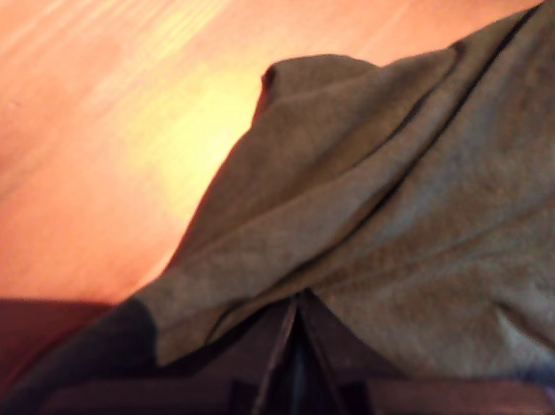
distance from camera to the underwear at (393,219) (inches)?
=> The underwear at (393,219) sits about 5.4 in away.
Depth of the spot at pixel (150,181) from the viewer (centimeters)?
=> 13.4 cm.
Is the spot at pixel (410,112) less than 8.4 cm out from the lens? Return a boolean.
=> False
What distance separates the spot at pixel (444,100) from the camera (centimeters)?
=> That's 14.6 cm.
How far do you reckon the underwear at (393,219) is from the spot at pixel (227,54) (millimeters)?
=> That's roughly 84 mm.
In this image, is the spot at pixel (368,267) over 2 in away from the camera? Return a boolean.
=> True
